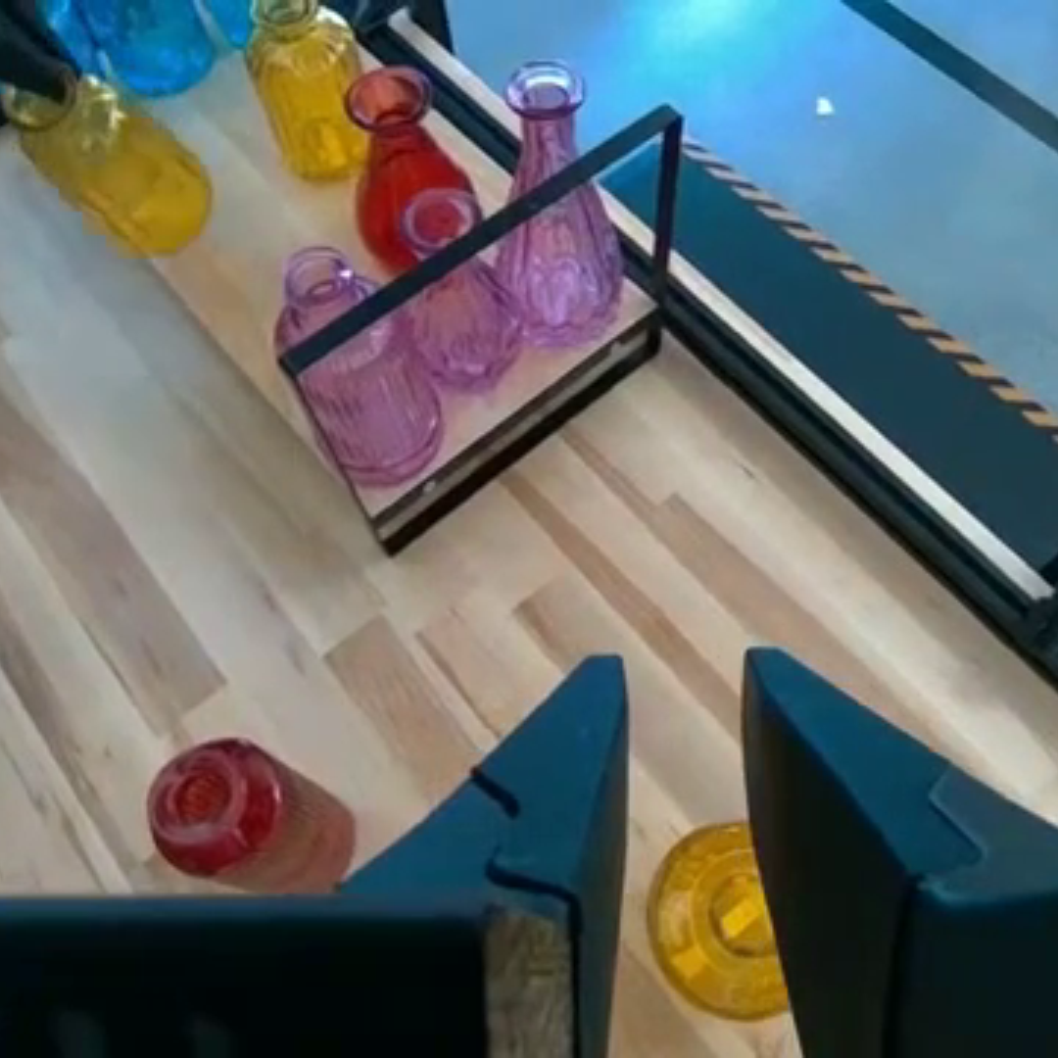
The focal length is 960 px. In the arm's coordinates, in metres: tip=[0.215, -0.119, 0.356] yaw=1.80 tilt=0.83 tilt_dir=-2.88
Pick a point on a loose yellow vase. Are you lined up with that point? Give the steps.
Loose yellow vase: pixel (709, 918)
Spot straight below the gripper: (654, 924)
Gap right in the image ~ 0.021 m
Gap up in the image ~ 0.001 m
Image right, in the arm's axes = (cos(yaw), sin(yaw)) = (cos(1.80), sin(1.80)) = (-0.227, 0.974)
Image up, in the arm's axes = (-sin(yaw), cos(yaw)) = (-0.974, -0.227)
Move = gap right * image right + gap up * image up = 0.021 * (-0.227, 0.974) + 0.001 * (-0.974, -0.227) = (-0.006, 0.020) m
Goal = tip + move = (0.215, -0.119) + (-0.006, 0.020) = (0.209, -0.099) m
Length of the move = sqrt((-0.006)**2 + 0.020**2) = 0.021 m
Lined up (within 0.02 m)? 0.021 >= 0.02, so no
